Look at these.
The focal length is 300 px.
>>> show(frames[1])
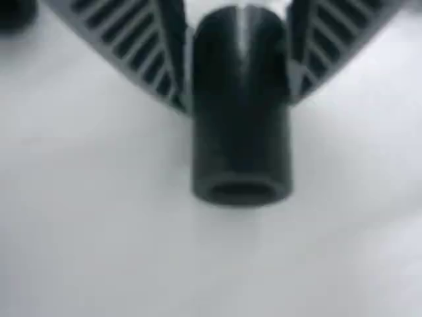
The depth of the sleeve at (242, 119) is 8.3 cm.
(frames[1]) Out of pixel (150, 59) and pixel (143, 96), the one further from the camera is pixel (143, 96).
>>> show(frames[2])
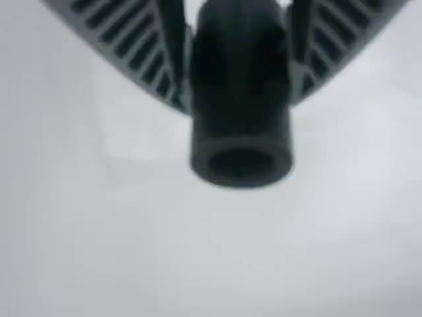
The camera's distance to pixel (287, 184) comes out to 21.7 cm.
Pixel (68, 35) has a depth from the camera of 21.7 cm.
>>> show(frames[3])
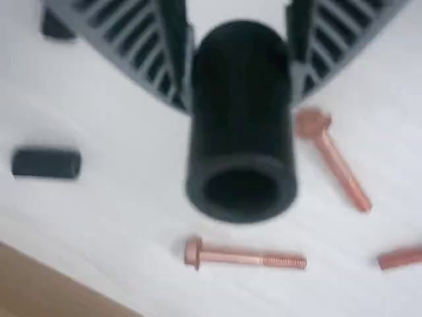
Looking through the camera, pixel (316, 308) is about 23.4 cm away.
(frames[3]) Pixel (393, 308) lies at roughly 22.6 cm from the camera.
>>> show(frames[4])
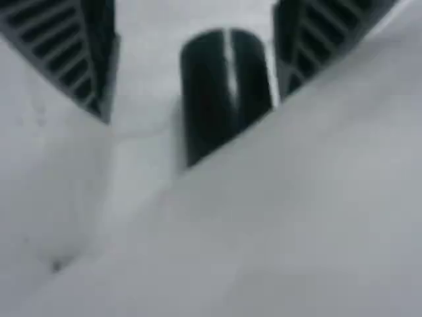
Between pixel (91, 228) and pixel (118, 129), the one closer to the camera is pixel (118, 129).
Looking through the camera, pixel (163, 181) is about 14.5 cm away.
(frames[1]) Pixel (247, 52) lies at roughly 8.6 cm from the camera.
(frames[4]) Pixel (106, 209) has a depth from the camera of 15.5 cm.
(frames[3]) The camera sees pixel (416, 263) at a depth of 23.1 cm.
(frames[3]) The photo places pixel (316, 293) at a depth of 23.8 cm.
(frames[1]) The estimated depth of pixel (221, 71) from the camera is 8.7 cm.
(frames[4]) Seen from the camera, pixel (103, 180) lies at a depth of 14.9 cm.
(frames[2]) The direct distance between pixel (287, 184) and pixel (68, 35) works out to 19.1 cm.
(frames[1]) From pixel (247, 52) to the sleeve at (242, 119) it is 2.0 cm.
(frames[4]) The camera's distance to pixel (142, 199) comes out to 15.0 cm.
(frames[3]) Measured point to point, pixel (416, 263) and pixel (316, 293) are 8.1 cm apart.
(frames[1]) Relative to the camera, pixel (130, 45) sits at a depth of 7.6 cm.
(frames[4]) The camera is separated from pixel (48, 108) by 13.9 cm.
